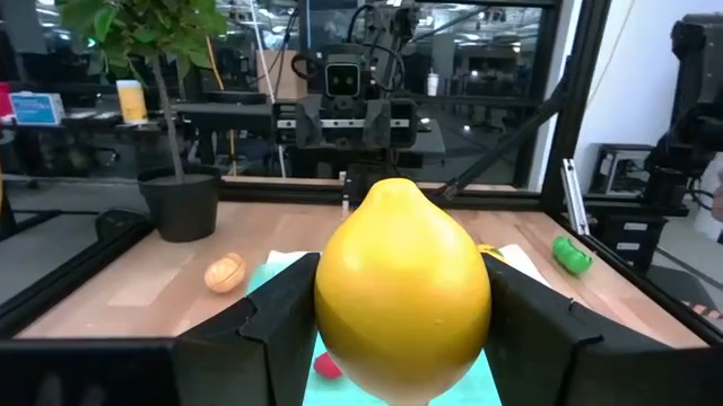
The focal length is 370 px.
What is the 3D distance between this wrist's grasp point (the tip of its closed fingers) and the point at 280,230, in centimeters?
52.7

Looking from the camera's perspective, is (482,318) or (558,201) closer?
(482,318)

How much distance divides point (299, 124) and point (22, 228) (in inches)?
110.19

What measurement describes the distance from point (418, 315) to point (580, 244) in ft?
2.155

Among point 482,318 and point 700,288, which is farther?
point 700,288

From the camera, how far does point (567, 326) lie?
0.063 m

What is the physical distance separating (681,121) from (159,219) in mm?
923

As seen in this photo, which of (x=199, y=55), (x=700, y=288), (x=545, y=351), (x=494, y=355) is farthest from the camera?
(x=700, y=288)

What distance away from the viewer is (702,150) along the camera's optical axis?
0.675 m

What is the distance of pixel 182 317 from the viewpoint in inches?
15.50

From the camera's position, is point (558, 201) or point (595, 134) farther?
point (595, 134)

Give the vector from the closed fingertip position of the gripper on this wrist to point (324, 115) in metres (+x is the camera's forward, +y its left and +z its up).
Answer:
(0.373, 0.063, 0.140)

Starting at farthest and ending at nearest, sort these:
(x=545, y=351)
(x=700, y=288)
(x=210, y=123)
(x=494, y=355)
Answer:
1. (x=700, y=288)
2. (x=210, y=123)
3. (x=494, y=355)
4. (x=545, y=351)

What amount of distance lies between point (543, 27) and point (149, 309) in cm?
414.8

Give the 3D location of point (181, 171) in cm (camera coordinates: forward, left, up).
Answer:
(55.1, 27.8, 5.3)

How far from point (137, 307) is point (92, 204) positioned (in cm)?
292.8

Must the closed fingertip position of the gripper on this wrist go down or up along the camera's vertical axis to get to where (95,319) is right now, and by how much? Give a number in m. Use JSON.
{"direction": "down", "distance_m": 0.100}

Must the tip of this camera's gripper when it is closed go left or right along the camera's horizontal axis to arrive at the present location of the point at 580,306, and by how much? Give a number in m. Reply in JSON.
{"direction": "right", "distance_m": 0.032}

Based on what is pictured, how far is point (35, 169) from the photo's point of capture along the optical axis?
3197mm

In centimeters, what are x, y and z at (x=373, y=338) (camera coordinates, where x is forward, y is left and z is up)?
(6.9, -0.2, -2.5)

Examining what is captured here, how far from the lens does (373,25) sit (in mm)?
649

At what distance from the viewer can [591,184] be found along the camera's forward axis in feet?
11.077

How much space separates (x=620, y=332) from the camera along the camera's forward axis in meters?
0.061

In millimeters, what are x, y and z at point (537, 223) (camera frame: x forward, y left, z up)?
(692, -328, -32)

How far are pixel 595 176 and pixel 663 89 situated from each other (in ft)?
2.842

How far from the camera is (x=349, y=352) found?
0.073 m

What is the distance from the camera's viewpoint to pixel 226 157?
242.2 centimetres
